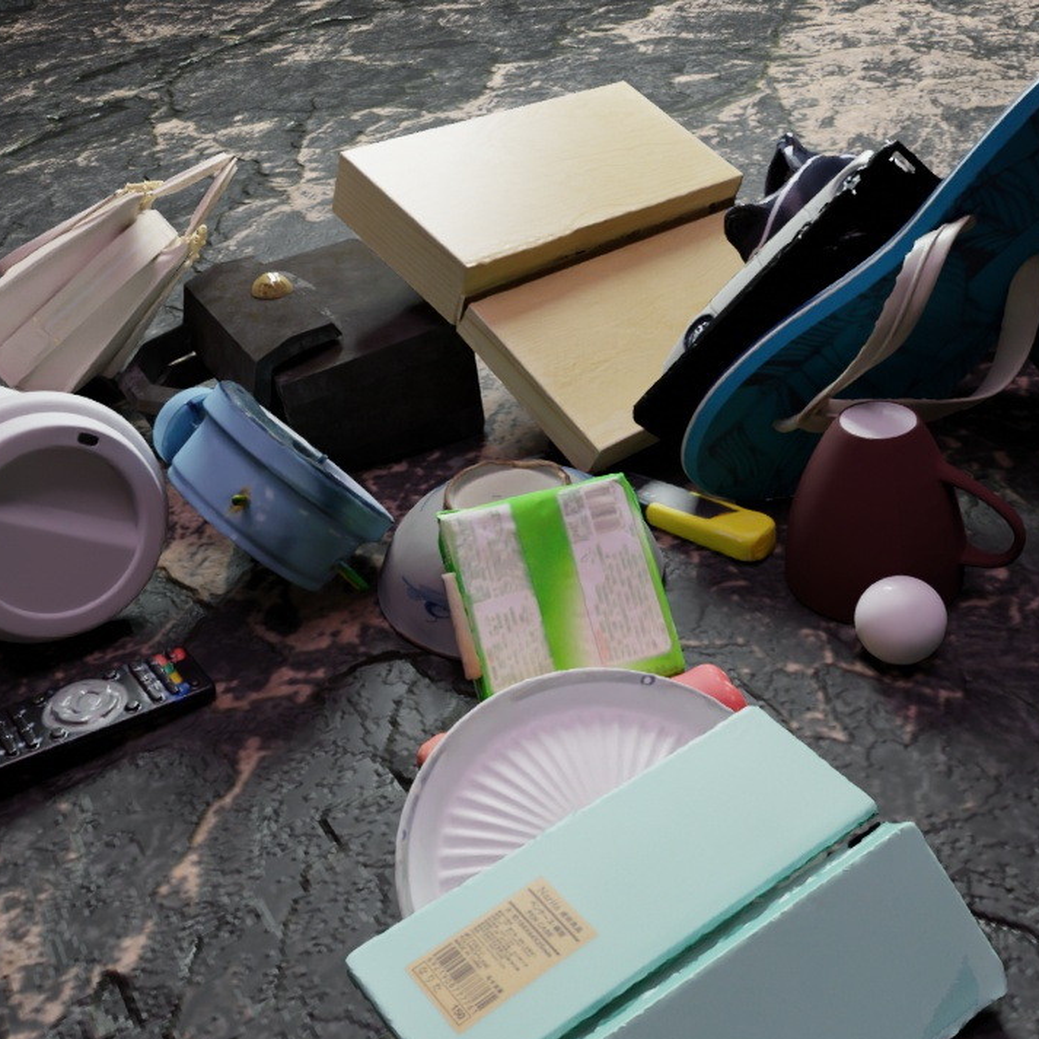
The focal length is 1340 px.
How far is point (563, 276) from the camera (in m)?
0.805
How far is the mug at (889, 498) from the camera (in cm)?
64.0
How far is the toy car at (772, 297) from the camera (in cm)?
71.5
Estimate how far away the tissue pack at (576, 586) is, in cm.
61.7
